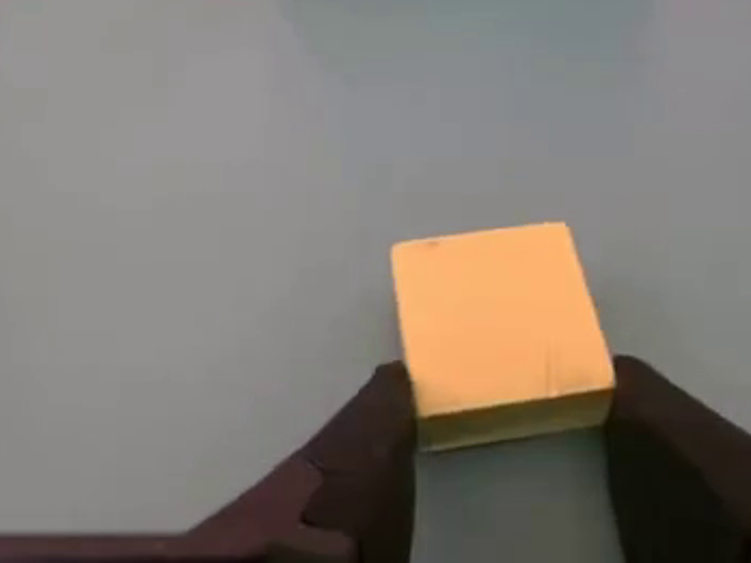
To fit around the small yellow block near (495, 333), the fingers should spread 3 cm.
